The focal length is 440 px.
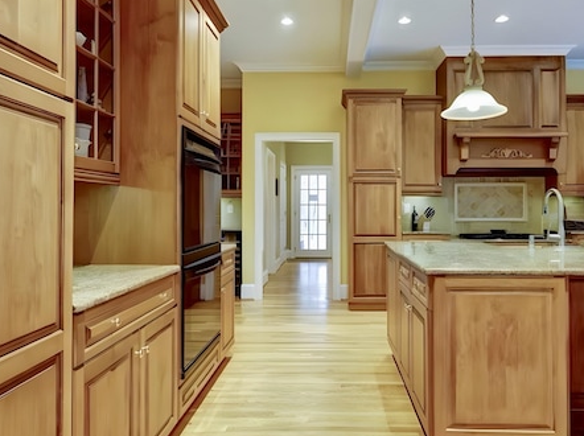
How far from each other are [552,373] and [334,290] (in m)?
3.71

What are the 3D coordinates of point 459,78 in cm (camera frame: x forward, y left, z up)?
(489, -191, 159)

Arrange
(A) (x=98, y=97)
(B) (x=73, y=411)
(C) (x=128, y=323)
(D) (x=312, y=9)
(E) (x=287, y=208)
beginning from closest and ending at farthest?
(B) (x=73, y=411)
(C) (x=128, y=323)
(A) (x=98, y=97)
(D) (x=312, y=9)
(E) (x=287, y=208)

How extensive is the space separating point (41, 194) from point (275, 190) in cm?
675

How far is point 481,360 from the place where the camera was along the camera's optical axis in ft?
6.57

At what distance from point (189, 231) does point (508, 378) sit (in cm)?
172

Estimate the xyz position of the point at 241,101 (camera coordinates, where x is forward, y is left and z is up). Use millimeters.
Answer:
(6231, 713, 1663)

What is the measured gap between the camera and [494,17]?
4.15 m

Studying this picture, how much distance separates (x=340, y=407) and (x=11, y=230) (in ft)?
6.98

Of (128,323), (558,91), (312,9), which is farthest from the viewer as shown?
(558,91)

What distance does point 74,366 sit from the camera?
141 cm

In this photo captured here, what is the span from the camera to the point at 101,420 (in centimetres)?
156

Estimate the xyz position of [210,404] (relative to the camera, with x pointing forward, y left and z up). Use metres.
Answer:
(2.74, 0.49, -1.12)

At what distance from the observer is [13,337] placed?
3.73 feet

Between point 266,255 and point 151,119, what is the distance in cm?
498

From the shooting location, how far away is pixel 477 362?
2.01 meters

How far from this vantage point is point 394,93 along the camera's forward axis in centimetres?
486

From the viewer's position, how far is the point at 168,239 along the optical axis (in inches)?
88.7

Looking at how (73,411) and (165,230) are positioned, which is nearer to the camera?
(73,411)

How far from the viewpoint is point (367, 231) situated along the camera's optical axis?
4990 millimetres

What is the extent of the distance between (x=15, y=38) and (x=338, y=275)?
4830mm

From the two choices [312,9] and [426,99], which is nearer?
[312,9]

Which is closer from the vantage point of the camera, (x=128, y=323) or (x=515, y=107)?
(x=128, y=323)
